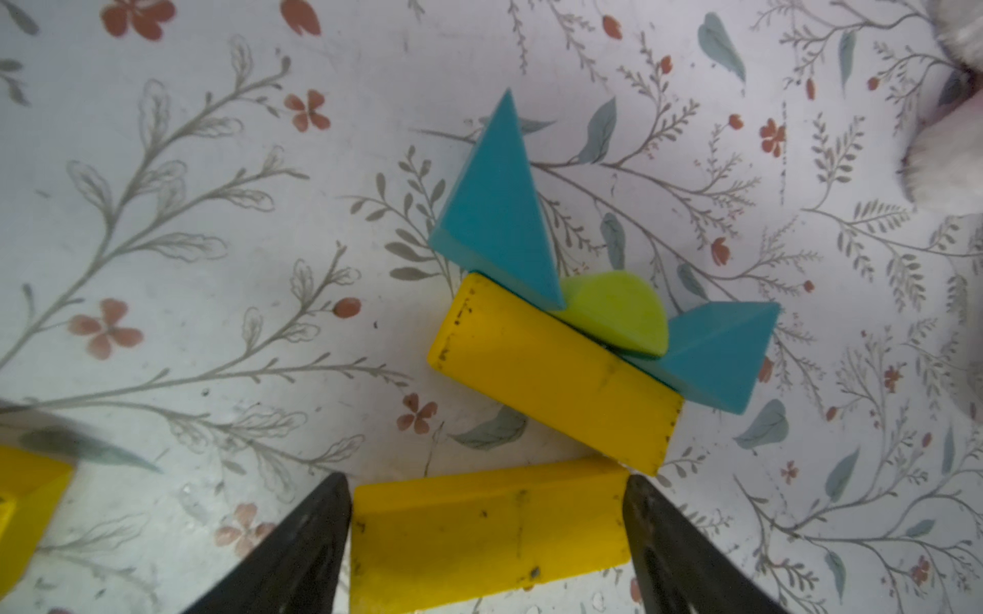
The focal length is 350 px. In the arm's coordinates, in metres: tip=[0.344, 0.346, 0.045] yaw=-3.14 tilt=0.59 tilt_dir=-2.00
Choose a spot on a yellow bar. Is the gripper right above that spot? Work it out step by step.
Yellow bar: at (487, 532)
Spot straight below the gripper: (479, 482)
Error right in the image ≈ 0.002 m
Error up in the image ≈ -0.013 m
Image right, in the arm's axes = (cos(yaw), sin(yaw)) = (cos(-3.14), sin(-3.14)) = (-1.000, -0.002)
Image up, in the arm's axes = (-sin(yaw), cos(yaw)) = (0.002, -1.000)
Move = error right * image right + error up * image up = 0.002 * (-1.000, -0.002) + (-0.013) * (0.002, -1.000) = (-0.002, 0.013) m
New position = tip + move = (0.344, 0.346) + (-0.002, 0.013) = (0.342, 0.359) m
Distance to move = sqrt((-0.002)^2 + 0.013^2) = 0.013 m
Lined up (within 0.02 m)? 0.013 < 0.02, so yes
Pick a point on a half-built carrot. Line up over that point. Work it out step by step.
Half-built carrot: at (553, 371)
Spot straight below the gripper: (479, 482)
Error right in the image ≈ 0.023 m
Error up in the image ≈ 0.032 m
Image right, in the arm's axes = (cos(yaw), sin(yaw)) = (cos(-3.14), sin(-3.14)) = (-1.000, -0.002)
Image up, in the arm's axes = (-sin(yaw), cos(yaw)) = (0.002, -1.000)
Move = error right * image right + error up * image up = 0.023 * (-1.000, -0.002) + 0.032 * (0.002, -1.000) = (-0.023, -0.032) m
New position = tip + move = (0.344, 0.346) + (-0.023, -0.032) = (0.321, 0.314) m
Distance to move = sqrt((-0.023)^2 + (-0.032)^2) = 0.039 m
Lined up before moving (within 0.02 m)? 0.039 >= 0.02, so no
